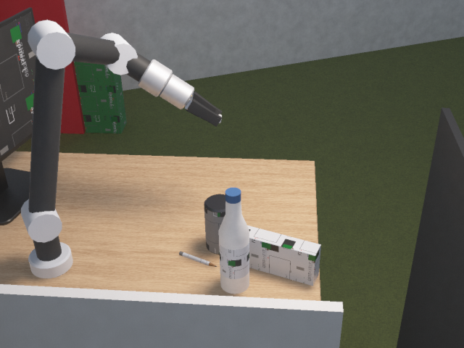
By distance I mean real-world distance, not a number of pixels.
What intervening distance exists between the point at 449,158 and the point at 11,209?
107.3cm

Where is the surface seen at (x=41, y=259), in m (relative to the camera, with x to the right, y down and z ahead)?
(-0.401, 0.179, 1.266)

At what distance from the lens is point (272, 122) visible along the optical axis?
3.737 meters

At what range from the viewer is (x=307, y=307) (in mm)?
877

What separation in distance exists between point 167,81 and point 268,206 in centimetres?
41.0

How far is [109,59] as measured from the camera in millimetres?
1217

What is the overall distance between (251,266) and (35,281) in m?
0.455

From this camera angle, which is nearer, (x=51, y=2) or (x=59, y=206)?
(x=59, y=206)

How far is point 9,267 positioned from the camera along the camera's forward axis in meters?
1.304

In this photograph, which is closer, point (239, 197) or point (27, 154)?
point (239, 197)

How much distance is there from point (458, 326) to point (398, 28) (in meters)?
3.739

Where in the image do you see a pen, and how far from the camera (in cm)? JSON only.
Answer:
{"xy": [196, 259], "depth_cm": 130.5}

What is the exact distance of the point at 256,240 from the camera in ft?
4.072

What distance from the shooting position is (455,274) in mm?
1372

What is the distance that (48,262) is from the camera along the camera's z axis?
126.3 centimetres

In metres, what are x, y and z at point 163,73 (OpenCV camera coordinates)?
(-0.144, -0.212, 1.268)

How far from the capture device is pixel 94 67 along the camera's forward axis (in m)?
3.421

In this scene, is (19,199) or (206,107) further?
(19,199)
